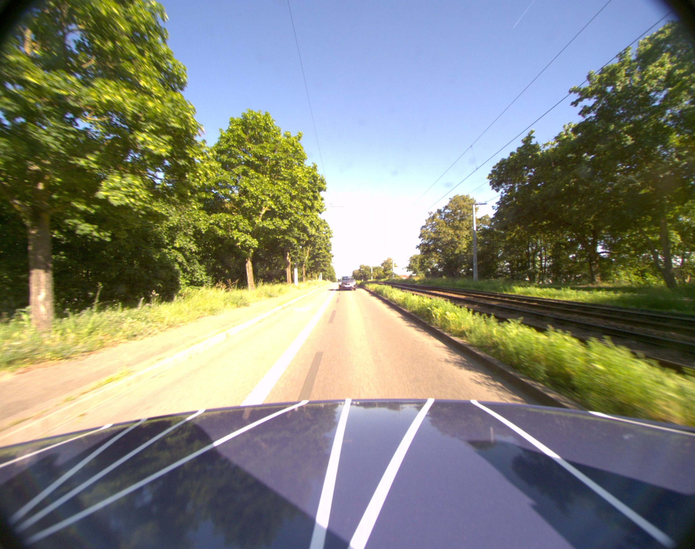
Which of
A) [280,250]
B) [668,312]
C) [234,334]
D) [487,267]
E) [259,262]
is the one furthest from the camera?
[487,267]

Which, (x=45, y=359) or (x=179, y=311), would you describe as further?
(x=179, y=311)

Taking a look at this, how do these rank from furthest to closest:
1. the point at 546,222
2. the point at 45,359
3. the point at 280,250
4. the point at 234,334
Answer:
1. the point at 280,250
2. the point at 546,222
3. the point at 234,334
4. the point at 45,359

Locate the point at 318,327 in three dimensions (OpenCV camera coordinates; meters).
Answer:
(-1.01, 1.65, 8.04)

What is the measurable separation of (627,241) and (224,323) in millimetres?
31558

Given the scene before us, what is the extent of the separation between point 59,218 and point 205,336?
14.2 ft

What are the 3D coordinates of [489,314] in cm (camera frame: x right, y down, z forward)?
(538, 142, 934)

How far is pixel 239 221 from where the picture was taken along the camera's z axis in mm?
13839

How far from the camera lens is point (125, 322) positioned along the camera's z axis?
674 centimetres

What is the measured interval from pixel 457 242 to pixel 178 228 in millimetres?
33133

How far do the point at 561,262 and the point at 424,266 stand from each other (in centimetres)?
3988

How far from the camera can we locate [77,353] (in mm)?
5094

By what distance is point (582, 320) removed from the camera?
23.5 feet

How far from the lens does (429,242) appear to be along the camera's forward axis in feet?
132

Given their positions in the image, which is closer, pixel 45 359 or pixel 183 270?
pixel 45 359

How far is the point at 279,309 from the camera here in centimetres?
1212

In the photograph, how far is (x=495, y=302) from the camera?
12.6 metres

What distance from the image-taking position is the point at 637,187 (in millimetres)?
12833

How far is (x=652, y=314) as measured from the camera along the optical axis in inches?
309

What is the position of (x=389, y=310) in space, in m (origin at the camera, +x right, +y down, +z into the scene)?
(1.84, 1.51, 11.12)

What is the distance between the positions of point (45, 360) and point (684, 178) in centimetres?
2275

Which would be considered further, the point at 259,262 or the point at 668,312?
the point at 259,262

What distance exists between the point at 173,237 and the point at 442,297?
15983mm
